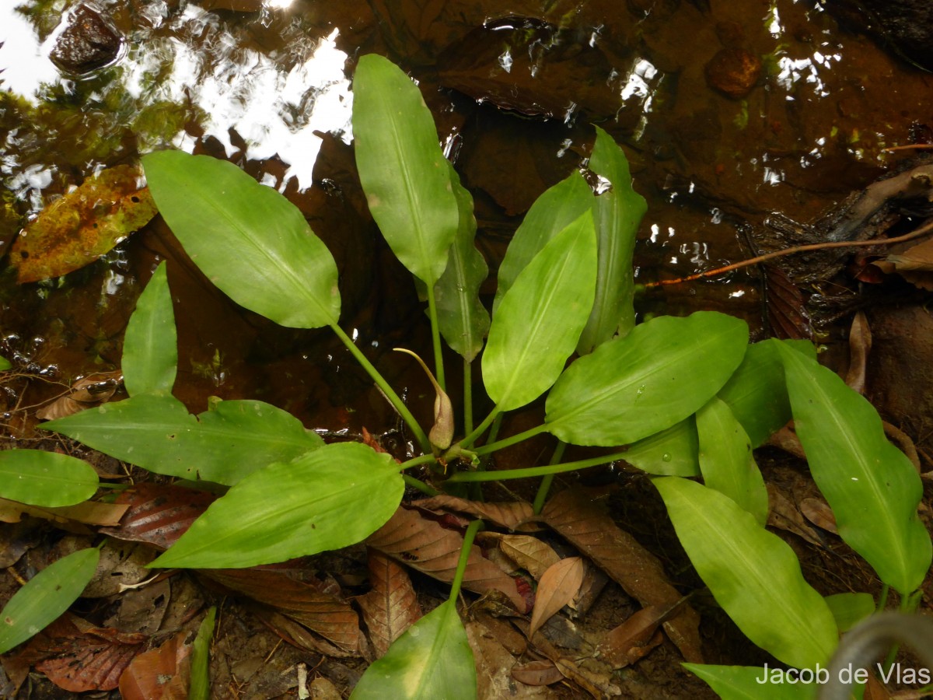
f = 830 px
How far should the jaws open to grab the dark rock near 733,71 (cm)? Roughly is fine. Just the number.
3
How long do you think the lanceolate green leaf near 190,437 is (cm)? Roughly is fine. Just the number.
11
Depth reading at the dark rock near 733,71 (cm)? Roughly is fine. Just the number.
44
